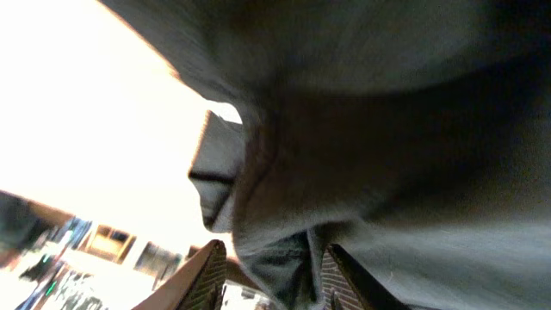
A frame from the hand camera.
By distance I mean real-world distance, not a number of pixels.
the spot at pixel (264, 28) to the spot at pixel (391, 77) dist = 0.040 m
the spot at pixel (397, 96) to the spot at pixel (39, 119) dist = 0.223 m
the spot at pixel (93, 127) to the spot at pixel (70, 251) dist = 1.849 m
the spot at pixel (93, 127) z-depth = 0.173 m
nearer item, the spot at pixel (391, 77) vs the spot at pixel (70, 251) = The spot at pixel (391, 77)
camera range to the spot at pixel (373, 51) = 0.077 m
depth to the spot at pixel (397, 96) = 0.086 m
